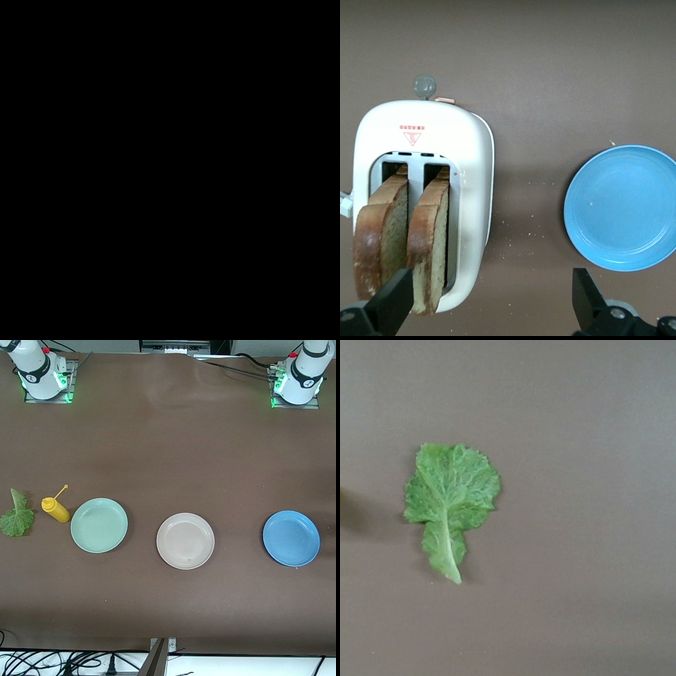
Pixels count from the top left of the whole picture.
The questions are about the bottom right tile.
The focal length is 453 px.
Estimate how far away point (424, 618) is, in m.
0.612
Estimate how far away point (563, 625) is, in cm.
60.6
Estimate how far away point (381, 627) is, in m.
0.618
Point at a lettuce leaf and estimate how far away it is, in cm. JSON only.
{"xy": [449, 503], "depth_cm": 56.3}
